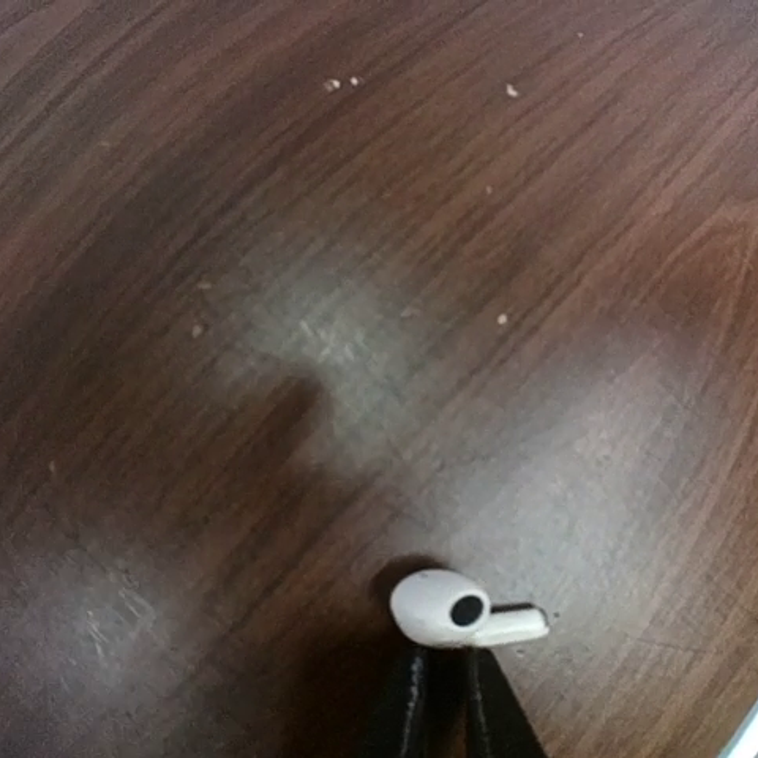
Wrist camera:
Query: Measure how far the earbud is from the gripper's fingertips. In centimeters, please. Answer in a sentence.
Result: The distance from the fingertips to the earbud is 1.4cm.
